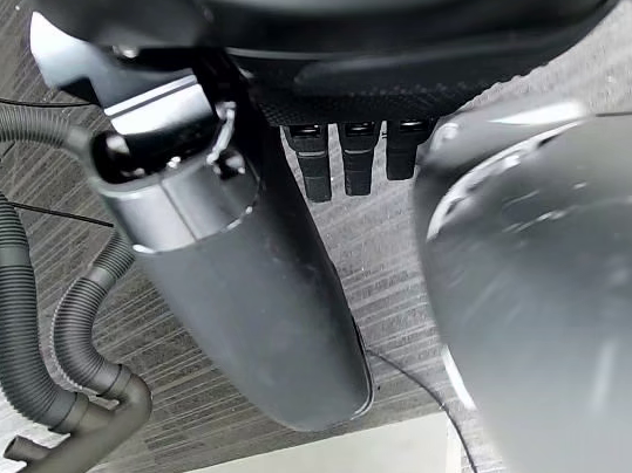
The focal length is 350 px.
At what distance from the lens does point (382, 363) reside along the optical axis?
69.7 centimetres

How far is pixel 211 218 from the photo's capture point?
2.44 inches

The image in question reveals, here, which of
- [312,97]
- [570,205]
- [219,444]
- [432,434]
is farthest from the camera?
[219,444]

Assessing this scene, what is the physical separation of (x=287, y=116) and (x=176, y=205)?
0.03 metres

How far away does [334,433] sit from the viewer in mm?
770

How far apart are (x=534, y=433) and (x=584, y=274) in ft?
0.12

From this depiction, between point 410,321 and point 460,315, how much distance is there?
607 millimetres

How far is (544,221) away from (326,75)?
73 mm

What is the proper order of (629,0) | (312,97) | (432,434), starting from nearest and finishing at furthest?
1. (312,97)
2. (629,0)
3. (432,434)

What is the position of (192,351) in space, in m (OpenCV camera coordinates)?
(-0.308, 0.288, 0.895)

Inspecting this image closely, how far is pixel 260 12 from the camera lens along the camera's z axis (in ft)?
0.14

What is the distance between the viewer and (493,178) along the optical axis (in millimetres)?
126

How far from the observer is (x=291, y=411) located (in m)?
0.10

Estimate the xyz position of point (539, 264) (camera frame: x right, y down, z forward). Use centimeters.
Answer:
(5.4, 0.7, 8.4)

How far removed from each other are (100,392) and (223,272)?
56.5 cm

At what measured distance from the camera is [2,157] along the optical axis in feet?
3.46

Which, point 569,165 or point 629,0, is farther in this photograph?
point 629,0

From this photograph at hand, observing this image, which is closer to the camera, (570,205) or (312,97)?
(312,97)

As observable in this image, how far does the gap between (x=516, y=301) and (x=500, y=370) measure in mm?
17

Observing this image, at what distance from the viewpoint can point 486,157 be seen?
0.14m

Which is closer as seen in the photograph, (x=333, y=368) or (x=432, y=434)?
(x=333, y=368)

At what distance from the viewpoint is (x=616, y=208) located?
0.271ft

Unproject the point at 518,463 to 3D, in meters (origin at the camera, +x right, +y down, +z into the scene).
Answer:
(0.041, 0.046, 0.069)
